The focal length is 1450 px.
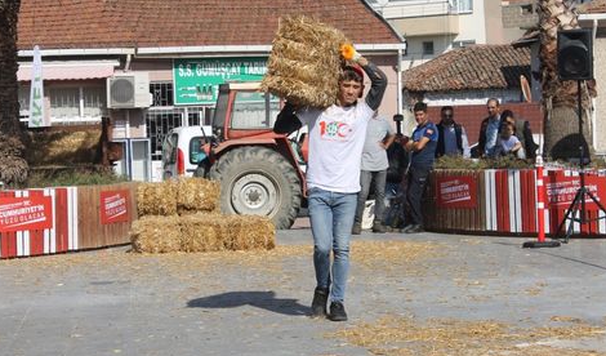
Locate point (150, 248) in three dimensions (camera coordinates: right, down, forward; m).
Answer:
(-1.89, 0.87, 17.82)

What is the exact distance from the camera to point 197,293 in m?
13.6

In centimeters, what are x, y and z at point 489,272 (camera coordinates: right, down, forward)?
(191, 97, 1482)

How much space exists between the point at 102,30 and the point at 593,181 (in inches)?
792

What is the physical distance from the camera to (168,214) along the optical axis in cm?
1885

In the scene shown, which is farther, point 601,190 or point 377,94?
point 601,190

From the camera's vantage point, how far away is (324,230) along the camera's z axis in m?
11.2

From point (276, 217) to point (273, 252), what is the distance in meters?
4.25

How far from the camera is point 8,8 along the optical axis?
755 inches

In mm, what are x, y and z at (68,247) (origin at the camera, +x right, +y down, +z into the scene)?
(-3043, 897, 18760)

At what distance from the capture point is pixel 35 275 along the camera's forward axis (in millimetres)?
16024

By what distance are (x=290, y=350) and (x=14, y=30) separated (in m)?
10.6

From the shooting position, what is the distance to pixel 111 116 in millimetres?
35492

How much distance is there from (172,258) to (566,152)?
676 centimetres

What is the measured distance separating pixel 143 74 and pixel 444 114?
1346 centimetres

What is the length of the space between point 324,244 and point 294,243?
783 cm

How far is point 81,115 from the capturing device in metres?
35.6

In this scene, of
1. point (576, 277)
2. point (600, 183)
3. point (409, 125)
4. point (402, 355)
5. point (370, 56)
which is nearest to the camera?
point (402, 355)

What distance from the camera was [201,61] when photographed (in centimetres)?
3648

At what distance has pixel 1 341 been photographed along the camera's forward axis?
10929 millimetres

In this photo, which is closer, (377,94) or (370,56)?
(377,94)

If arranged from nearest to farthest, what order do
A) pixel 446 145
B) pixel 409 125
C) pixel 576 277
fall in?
pixel 576 277 < pixel 446 145 < pixel 409 125
